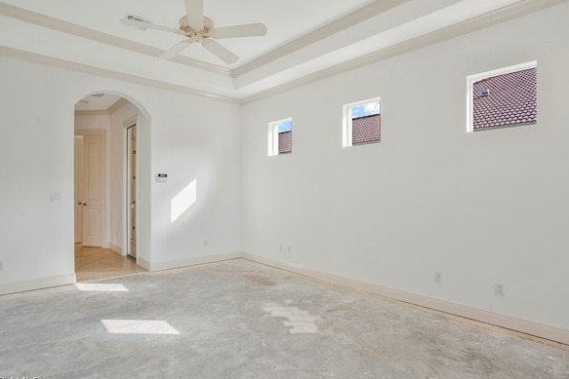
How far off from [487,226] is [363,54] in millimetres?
2416

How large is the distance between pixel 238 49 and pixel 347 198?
2.55 m

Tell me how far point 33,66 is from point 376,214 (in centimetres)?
466

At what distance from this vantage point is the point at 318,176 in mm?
4806

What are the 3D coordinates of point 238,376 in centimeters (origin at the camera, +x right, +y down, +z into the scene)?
(-32, 129, 229)

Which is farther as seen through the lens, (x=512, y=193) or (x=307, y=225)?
(x=307, y=225)

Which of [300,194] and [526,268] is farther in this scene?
[300,194]

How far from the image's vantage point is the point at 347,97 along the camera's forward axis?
14.4 ft

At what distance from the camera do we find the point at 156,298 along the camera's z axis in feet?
12.8

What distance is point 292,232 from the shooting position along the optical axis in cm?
522

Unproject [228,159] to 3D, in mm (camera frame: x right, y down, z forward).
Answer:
(-1027, -560, 6073)

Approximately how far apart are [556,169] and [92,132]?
786 cm

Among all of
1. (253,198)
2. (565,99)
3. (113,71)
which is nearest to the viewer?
(565,99)

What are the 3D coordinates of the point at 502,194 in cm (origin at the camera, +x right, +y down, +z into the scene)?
(203, 4, 308)

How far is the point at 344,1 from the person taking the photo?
3.41 meters

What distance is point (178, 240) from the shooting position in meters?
5.42

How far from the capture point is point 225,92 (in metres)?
5.67

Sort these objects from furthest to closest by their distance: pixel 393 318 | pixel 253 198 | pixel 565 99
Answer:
pixel 253 198
pixel 393 318
pixel 565 99

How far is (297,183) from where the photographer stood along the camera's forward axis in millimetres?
5132

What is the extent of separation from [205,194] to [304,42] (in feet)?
9.79

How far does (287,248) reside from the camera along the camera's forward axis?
17.5 feet

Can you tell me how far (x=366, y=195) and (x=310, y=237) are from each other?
1.18 m

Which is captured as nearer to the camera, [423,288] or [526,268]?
[526,268]
